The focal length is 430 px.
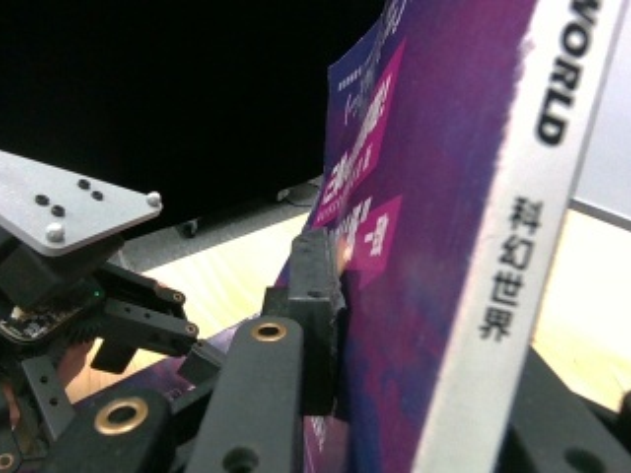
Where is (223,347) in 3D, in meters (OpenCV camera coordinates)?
(-0.058, 0.071, 0.272)

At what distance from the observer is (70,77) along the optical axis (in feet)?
3.360

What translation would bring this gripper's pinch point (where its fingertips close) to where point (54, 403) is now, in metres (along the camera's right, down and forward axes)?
(-0.109, 0.058, 0.051)

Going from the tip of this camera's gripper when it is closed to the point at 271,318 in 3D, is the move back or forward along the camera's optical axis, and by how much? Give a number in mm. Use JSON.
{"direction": "back", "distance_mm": 36}

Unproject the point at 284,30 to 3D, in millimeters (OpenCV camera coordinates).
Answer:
(-91, -617, 1278)

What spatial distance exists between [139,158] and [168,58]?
0.948 feet

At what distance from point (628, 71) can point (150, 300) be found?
4.857 feet

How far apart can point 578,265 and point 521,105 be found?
0.385m

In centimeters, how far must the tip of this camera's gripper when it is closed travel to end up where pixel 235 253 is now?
31.5

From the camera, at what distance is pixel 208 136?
1.308m

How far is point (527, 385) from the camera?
0.062 m

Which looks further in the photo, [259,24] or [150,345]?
[259,24]

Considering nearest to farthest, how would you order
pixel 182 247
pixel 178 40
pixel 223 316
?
1. pixel 223 316
2. pixel 178 40
3. pixel 182 247

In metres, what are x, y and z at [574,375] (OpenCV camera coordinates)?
(0.165, 0.089, 0.271)

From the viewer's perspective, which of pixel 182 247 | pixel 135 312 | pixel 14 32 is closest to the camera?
pixel 135 312

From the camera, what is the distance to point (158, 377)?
10.35 inches

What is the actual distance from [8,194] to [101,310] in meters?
0.071

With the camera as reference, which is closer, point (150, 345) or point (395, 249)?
point (395, 249)

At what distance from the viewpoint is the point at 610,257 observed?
14.58 inches

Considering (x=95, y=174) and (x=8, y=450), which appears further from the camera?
(x=95, y=174)

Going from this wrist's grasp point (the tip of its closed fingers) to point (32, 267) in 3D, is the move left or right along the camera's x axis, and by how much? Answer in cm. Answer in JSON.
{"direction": "left", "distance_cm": 11.2}

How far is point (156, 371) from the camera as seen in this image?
26.7cm

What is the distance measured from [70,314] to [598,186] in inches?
62.99

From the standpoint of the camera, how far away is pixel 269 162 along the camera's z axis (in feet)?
4.855

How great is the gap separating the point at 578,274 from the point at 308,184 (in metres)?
1.456

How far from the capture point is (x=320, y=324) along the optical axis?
0.267ft

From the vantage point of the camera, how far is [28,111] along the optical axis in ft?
3.311
